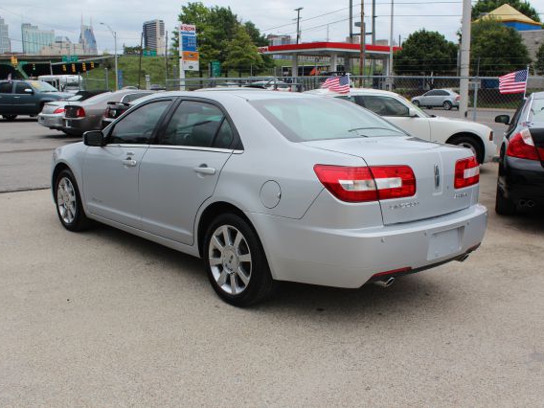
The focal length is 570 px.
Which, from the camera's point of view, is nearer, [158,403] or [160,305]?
[158,403]

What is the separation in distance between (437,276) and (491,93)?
2933cm

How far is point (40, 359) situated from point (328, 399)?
1748mm

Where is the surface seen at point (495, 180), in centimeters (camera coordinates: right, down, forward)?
(405, -42, 1032)

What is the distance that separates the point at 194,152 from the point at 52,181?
2896 mm

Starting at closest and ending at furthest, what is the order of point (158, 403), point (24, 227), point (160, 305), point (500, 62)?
1. point (158, 403)
2. point (160, 305)
3. point (24, 227)
4. point (500, 62)

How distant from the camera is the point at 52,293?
4578mm

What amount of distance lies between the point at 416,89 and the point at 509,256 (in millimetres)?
38416

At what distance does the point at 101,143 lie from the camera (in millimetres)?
5753

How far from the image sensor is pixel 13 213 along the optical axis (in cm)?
756

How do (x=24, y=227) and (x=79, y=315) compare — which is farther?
(x=24, y=227)

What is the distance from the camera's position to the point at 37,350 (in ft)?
11.8

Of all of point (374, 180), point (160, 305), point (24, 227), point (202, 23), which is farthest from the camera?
point (202, 23)

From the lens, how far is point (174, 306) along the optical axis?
14.3ft

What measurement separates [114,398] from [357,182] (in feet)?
6.21

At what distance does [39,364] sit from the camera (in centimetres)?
341

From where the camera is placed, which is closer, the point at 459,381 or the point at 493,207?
the point at 459,381

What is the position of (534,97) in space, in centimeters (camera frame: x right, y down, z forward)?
(357, -145, 774)

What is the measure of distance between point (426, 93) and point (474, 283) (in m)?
37.9

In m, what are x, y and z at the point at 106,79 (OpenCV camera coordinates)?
(-10.13, -7.61, 35.34)

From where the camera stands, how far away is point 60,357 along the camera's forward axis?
349 cm

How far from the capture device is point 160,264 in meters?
5.37

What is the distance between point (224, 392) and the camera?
310 centimetres
